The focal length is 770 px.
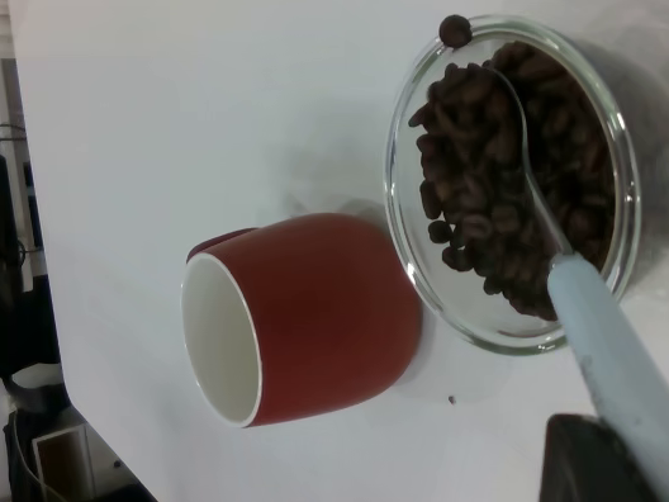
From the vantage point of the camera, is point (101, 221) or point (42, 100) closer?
point (101, 221)

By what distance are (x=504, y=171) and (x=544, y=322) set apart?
4.2 centimetres

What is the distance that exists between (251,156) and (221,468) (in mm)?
262

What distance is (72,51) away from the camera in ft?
2.240

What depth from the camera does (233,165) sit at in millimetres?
481

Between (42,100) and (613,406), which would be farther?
(42,100)

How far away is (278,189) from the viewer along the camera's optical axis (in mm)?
443

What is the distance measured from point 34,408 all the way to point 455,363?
197.3 centimetres

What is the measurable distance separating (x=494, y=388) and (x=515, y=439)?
2.2cm

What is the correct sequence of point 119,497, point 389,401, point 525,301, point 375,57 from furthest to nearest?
point 119,497 > point 389,401 > point 375,57 > point 525,301

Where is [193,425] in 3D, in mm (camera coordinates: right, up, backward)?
(-115, -142, -624)

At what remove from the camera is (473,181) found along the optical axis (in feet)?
0.694

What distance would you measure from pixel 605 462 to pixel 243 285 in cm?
21.7

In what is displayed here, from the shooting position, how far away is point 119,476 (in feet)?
10.474

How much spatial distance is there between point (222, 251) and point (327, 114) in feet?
0.342

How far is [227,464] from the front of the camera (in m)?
0.581

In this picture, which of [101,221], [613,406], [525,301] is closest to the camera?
[613,406]

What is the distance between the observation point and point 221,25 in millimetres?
460

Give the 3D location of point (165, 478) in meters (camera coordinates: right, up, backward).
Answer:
(-0.155, -0.208, -0.704)

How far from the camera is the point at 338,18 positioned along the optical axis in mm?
368

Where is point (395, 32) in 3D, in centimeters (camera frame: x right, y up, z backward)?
(2.7, 9.5, -33.8)

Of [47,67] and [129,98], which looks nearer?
[129,98]

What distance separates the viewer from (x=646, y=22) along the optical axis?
0.801 ft
